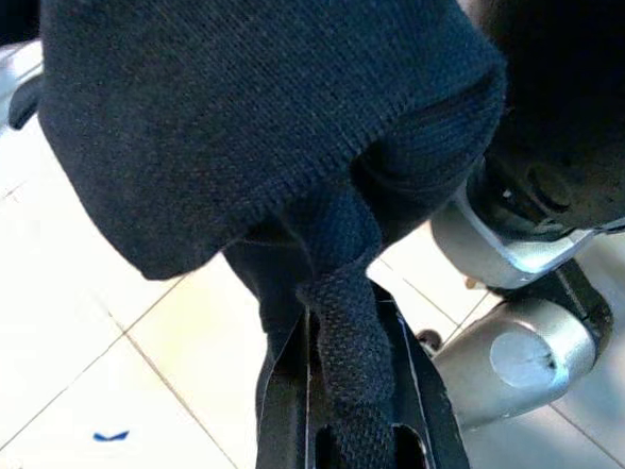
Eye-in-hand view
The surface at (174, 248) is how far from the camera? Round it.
8 cm or so.

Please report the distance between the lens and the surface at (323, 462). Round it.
Approximately 7 cm.

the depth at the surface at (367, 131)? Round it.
The surface at (367, 131) sits about 6 cm away.

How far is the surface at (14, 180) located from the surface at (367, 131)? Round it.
That's roughly 121 cm.

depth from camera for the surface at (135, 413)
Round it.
Its depth is about 84 cm.

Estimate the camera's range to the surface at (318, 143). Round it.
Approximately 6 cm.

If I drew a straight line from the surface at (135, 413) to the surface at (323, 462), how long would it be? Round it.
approx 91 cm

